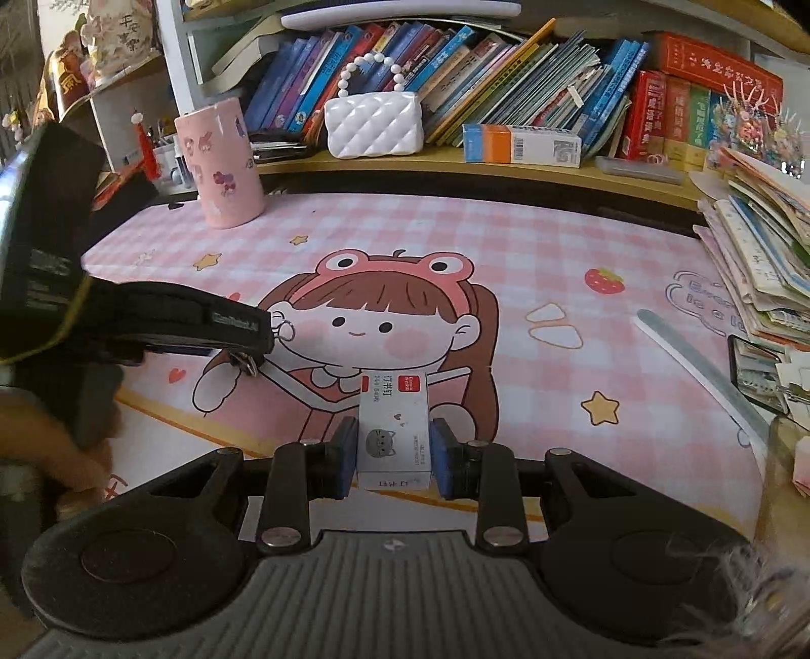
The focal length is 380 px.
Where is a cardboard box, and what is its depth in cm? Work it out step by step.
Pixel: (392, 442)
Edges: (359, 430), (428, 430)
Apparent size = 428 - 359 = 69 px
True size ≈ 2.4 cm
Depth = focal length * true size / apparent size = 380 * 2.4 / 69 = 13.2 cm
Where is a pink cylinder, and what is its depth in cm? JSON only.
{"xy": [212, 134], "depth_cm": 36.6}
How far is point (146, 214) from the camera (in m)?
0.585
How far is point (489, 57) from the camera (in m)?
0.376
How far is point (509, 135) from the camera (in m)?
0.387
